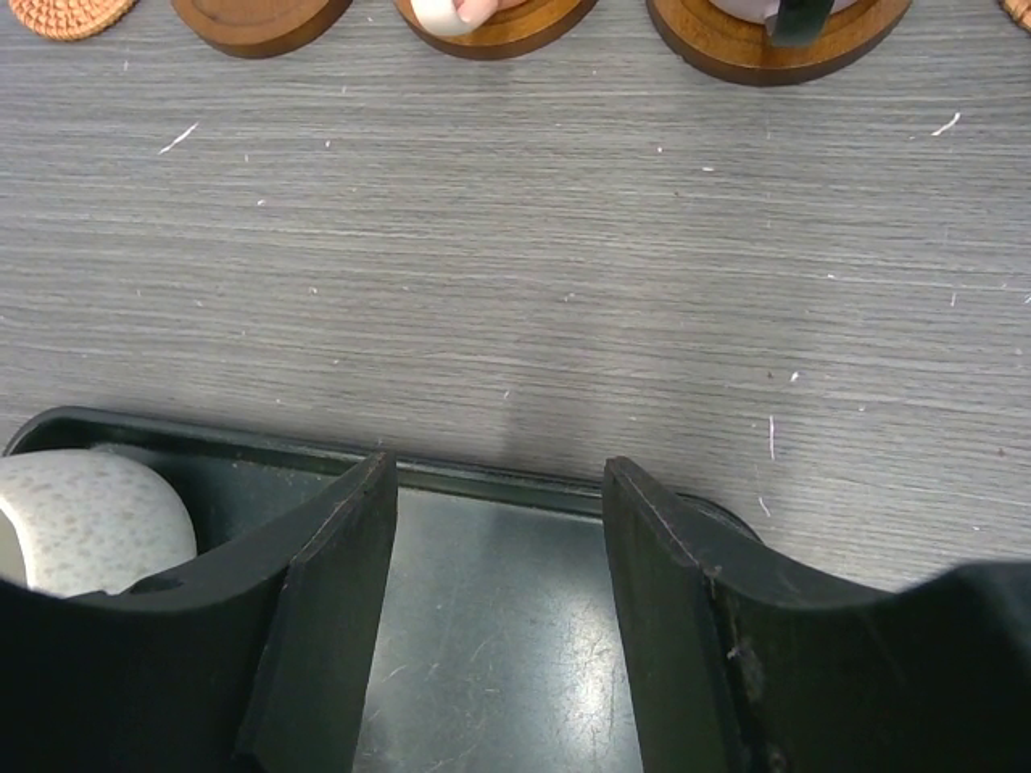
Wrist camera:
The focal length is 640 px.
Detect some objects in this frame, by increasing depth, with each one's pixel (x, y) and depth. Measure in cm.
1. white cup: [74, 522]; 22.3 cm
2. round wooden coaster: [725, 47]; 24.8 cm

